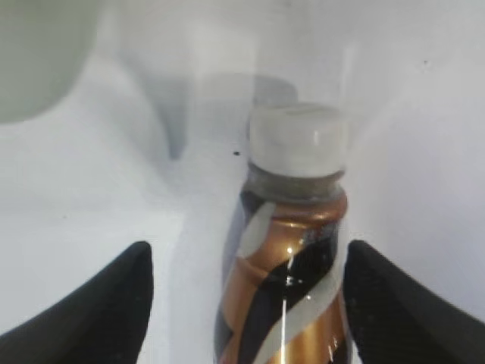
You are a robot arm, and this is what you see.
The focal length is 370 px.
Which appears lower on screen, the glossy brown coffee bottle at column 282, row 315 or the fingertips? The glossy brown coffee bottle at column 282, row 315
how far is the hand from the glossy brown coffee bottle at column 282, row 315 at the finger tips Approx. 2.2 centimeters
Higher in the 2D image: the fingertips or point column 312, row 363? The fingertips
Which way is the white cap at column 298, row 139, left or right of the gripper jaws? Right
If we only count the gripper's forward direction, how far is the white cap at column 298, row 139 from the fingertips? Approx. 0.7 centimeters
